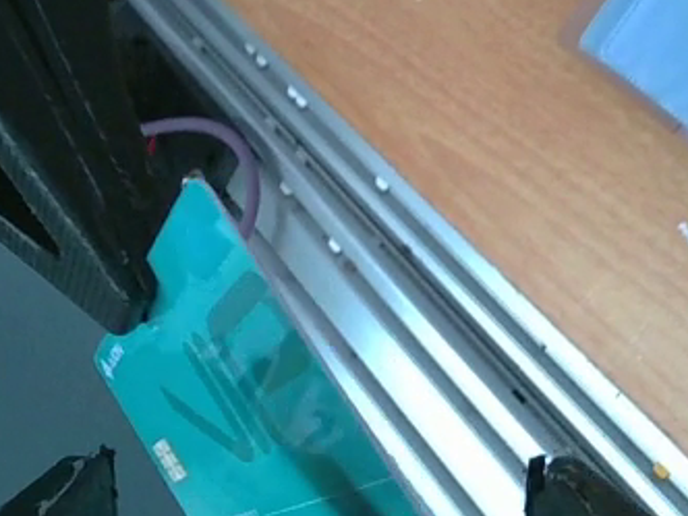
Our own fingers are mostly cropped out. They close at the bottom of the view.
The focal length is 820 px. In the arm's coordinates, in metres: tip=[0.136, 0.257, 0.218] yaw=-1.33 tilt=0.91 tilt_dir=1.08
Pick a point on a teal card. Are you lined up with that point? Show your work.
Teal card: pixel (276, 473)
Spot straight below the gripper: (344, 490)
Offset right in the image ≈ -0.017 m
Offset up in the image ≈ -0.001 m
Image right, in the arm's axes = (cos(yaw), sin(yaw)) = (cos(-1.33), sin(-1.33)) = (0.238, -0.971)
Image up, in the arm's axes = (-sin(yaw), cos(yaw)) = (0.971, 0.238)
Move = offset right × image right + offset up × image up = -0.017 × (0.238, -0.971) + (-0.001) × (0.971, 0.238) = (-0.005, 0.016) m
Target = tip + move = (0.136, 0.257) + (-0.005, 0.016) = (0.131, 0.273) m
Length of the move = √((-0.005)² + 0.016²) = 0.017 m
Lined up (within 0.02 m)? 0.017 < 0.02, so yes
